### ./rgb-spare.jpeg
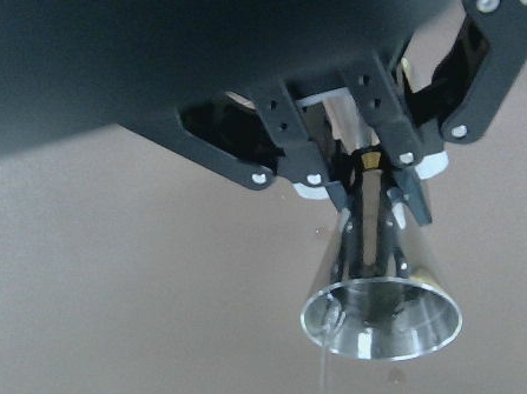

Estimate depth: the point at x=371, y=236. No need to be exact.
Around 0.16 m.
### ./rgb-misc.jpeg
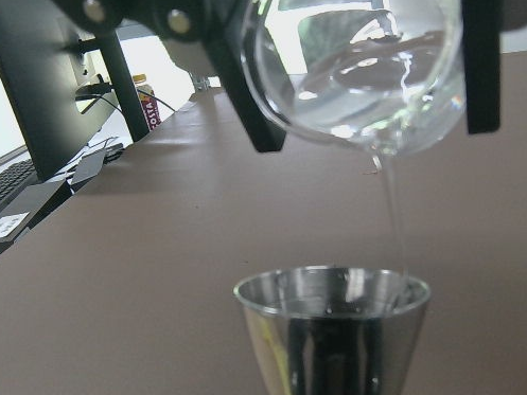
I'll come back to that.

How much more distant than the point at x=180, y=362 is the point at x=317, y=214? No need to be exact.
I'd say 0.18 m.
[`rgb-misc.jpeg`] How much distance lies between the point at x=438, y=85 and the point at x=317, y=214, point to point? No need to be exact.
It's about 0.47 m.
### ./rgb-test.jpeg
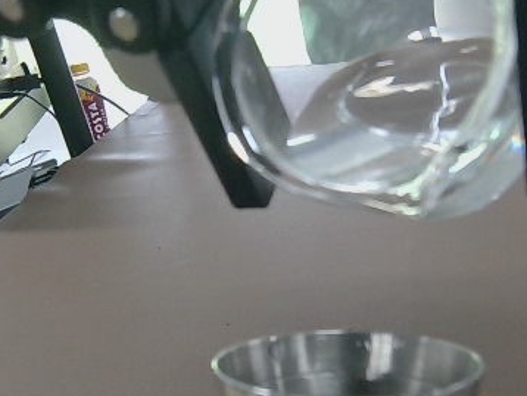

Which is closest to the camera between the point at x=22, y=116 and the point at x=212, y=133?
The closer one is the point at x=212, y=133.
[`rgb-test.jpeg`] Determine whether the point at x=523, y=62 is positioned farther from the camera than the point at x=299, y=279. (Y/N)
N
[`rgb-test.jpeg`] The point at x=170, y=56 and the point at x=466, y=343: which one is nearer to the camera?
I'd say the point at x=170, y=56.
